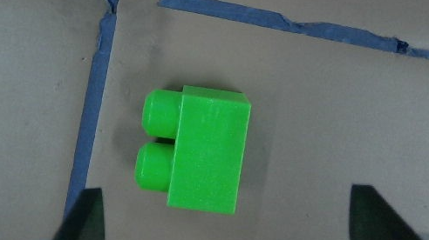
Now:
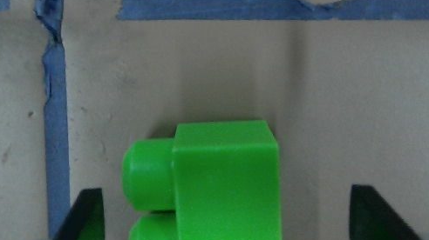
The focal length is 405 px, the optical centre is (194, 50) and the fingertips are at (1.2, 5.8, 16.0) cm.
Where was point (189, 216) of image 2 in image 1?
[184, 143]
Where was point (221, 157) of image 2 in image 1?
[213, 106]
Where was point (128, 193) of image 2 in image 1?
[145, 121]
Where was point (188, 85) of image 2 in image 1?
[196, 60]
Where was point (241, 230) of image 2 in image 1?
[216, 158]
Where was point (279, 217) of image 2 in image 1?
[241, 160]
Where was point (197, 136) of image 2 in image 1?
[198, 92]
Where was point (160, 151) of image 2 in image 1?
[172, 97]
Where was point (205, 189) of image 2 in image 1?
[198, 126]
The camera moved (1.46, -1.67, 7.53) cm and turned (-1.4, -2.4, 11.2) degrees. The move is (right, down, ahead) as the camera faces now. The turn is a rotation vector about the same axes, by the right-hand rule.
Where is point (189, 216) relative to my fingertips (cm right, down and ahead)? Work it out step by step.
Match in image 1: (184, 143)
Lens distortion: small
Corrected for the turn = (184, 143) rotated by (1.4, 2.4, -11.2) degrees = (218, 131)
Disparity in y = 131 - 216 = -85 px
Pixels from centre = 131 - 50 = 81 px
Depth = (focal length · move down - pixels from centre · move ahead) / disparity = (405 · (-1.67) - 81 · 7.53) / (-85) = (-676.35 - 609.93) / (-85) = -1286.28 / (-85) = 15.1 cm
Right of the camera = (x - centre x) · depth / focal length = (189 - 194) · 15.1 / 405 = -0.2 cm
Down from the camera = (y - centre y) · depth / focal length = (216 - 50) · 15.1 / 405 = 6.2 cm
From the fingertips = (right, down, depth) - fingertips = (-0.2, 6.2, 15.1) - (1.2, 5.8, 16.0) = (-1.4, 0.4, -0.9) cm
Between the fingers? yes
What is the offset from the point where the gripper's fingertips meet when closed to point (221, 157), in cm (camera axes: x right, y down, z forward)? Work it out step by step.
Match in image 1: (213, 106)
Lens distortion: small
Corrected for the turn = (213, 106) rotated by (1.4, 2.4, -11.2) degrees = (239, 90)
Disparity in y = 90 - 157 = -67 px
Pixels from centre = 90 - 50 = 40 px
Depth = (focal length · move down - pixels from centre · move ahead) / disparity = (405 · (-1.67) - 40 · 7.53) / (-67) = (-676.35 - 301.2) / (-67) = -977.55 / (-67) = 14.6 cm
Right of the camera = (x - centre x) · depth / focal length = (221 - 194) · 14.6 / 405 = 1.0 cm
Down from the camera = (y - centre y) · depth / focal length = (157 - 50) · 14.6 / 405 = 3.9 cm
From the fingertips = (right, down, depth) - fingertips = (1.0, 3.9, 14.6) - (1.2, 5.8, 16.0) = (-0.2, -1.9, -1.4) cm
Between the fingers? no
